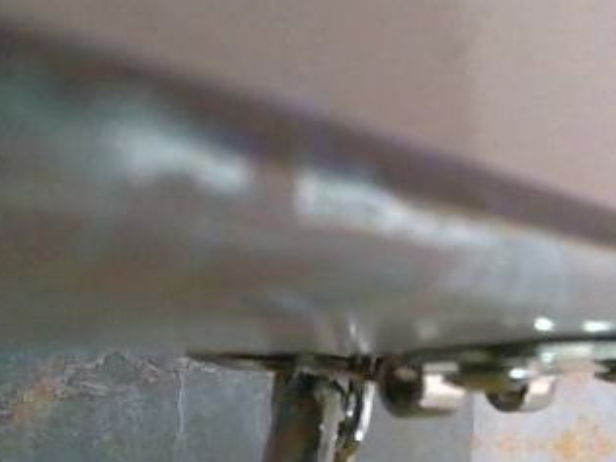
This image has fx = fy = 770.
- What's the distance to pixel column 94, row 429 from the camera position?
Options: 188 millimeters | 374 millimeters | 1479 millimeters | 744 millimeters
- 188 millimeters
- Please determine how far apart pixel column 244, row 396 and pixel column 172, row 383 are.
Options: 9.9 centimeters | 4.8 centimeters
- 4.8 centimeters
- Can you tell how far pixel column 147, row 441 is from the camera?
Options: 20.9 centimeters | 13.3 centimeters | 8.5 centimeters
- 20.9 centimeters
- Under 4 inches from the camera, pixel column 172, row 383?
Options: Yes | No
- No
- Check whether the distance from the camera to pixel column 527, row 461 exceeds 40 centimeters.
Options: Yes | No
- Yes
